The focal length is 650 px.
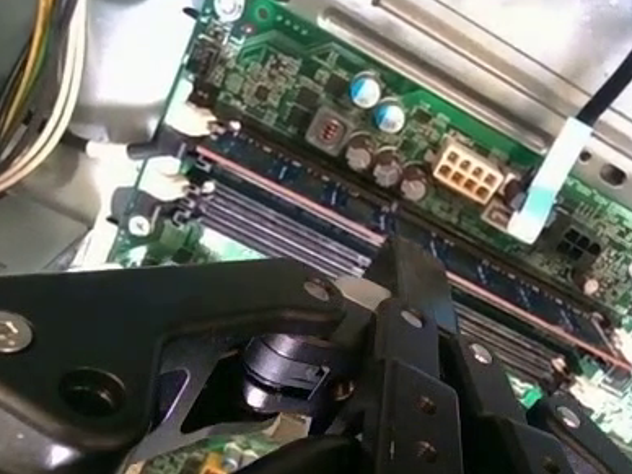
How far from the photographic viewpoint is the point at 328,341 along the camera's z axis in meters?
0.109

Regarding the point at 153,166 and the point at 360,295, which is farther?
the point at 153,166

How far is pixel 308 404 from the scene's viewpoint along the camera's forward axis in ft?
0.359

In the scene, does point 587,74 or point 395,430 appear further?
point 587,74

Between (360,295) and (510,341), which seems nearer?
(360,295)

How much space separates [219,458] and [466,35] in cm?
17.5

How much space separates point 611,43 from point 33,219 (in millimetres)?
186

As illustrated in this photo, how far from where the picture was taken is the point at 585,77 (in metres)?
0.196

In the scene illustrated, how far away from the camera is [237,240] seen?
0.679ft

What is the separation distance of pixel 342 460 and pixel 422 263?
7.5 cm

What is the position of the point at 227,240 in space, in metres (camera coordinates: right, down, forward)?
(-0.028, 0.001, 0.211)

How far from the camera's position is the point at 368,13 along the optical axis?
190 mm

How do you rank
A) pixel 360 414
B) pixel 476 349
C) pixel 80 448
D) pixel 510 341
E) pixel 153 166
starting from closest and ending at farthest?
pixel 80 448, pixel 360 414, pixel 476 349, pixel 153 166, pixel 510 341

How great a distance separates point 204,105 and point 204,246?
0.049 meters

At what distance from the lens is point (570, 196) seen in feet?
0.636

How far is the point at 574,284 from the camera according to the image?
0.667 ft

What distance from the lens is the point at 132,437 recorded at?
6.8cm

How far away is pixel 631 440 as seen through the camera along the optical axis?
0.746 feet

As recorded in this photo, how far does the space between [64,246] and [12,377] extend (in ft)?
0.486

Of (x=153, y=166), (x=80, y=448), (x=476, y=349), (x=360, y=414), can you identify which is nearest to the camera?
(x=80, y=448)

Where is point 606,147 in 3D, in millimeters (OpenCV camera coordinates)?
(92, -29, 198)

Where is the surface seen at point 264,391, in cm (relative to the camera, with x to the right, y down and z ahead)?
(-0.8, 2.6, 10.7)

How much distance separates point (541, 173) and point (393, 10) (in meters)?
0.064
